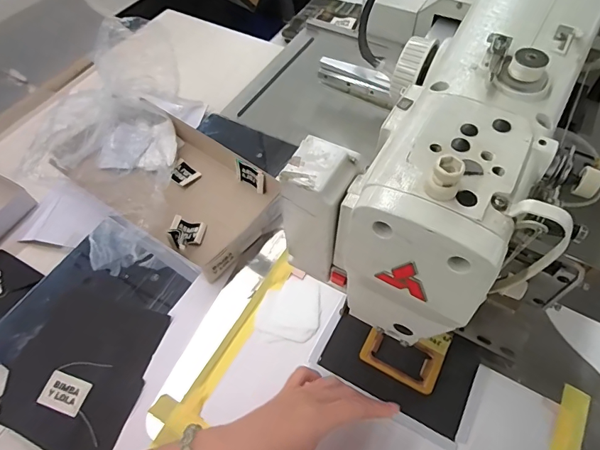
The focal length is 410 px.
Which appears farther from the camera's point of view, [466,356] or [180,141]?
[180,141]

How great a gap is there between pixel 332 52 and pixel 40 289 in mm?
646

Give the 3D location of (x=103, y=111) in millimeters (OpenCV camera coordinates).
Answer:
(-272, -156, 563)

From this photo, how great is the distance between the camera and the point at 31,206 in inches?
23.19

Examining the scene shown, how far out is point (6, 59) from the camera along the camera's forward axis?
920mm

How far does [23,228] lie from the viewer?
22.73 inches

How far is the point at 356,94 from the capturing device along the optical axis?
0.673 metres

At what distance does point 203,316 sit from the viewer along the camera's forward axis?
488 millimetres

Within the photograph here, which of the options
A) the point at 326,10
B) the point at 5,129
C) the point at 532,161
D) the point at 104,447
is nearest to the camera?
the point at 532,161

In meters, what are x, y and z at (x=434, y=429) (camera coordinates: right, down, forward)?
(0.135, 0.204, 0.418)

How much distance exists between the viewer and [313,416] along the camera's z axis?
341 millimetres

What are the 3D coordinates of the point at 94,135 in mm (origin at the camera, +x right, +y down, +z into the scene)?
(-284, -124, 564)

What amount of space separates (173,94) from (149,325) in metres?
0.360

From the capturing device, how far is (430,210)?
25.1cm

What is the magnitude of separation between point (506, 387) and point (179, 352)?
35.4 centimetres

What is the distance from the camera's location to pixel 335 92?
739mm

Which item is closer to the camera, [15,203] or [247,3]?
[15,203]

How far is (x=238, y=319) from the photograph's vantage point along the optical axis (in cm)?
48.1

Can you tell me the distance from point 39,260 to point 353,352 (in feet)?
1.435

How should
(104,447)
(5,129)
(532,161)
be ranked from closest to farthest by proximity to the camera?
(532,161), (104,447), (5,129)

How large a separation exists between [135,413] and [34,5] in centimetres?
102.5

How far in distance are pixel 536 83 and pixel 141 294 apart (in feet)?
1.494
